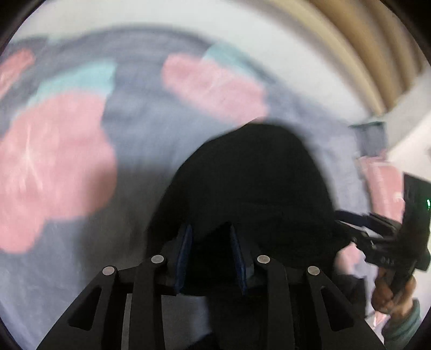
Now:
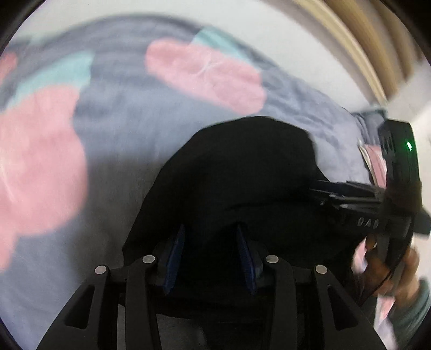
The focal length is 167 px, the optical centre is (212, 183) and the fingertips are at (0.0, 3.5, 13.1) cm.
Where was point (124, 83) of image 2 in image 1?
[146, 95]
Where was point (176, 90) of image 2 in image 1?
[189, 104]
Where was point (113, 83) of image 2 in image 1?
[136, 94]
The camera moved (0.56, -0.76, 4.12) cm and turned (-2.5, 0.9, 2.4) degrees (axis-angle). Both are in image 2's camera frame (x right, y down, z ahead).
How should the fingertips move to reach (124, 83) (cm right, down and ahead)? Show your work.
Match in image 1: (146, 95)
Lens distortion: too large to triangulate
Depth by eye ≈ 18.0 cm
Right of the camera ≈ -12.4 cm
Down from the camera ≈ -14.2 cm
From the fingertips = (right, down, depth) - fingertips = (-12.4, -14.2, 18.0) - (0.0, 3.5, 13.1) = (-12.4, -17.7, 4.9) cm
Would the fingertips close on that exact spot? no
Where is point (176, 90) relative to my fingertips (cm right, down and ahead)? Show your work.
Match in image 1: (189, 104)
Lens distortion: too large to triangulate
Depth by eye ≈ 21.5 cm
Right of the camera ≈ -5.4 cm
Down from the camera ≈ -13.8 cm
From the fingertips = (right, down, depth) - fingertips = (-5.4, -13.8, 21.5) - (0.0, 3.5, 13.1) = (-5.4, -17.3, 8.4) cm
Would the fingertips close on that exact spot? no
